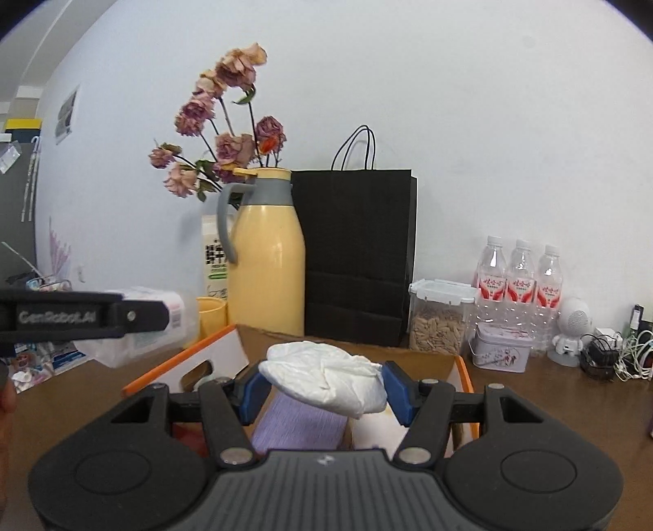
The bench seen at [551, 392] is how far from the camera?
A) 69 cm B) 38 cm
B

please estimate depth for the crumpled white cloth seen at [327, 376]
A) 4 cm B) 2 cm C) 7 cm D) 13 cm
D

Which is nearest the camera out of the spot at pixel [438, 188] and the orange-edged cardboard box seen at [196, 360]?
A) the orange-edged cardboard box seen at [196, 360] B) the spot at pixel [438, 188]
A

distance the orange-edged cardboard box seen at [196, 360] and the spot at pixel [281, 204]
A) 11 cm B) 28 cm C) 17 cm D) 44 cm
B

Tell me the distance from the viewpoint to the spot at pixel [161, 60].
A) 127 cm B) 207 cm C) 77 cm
C

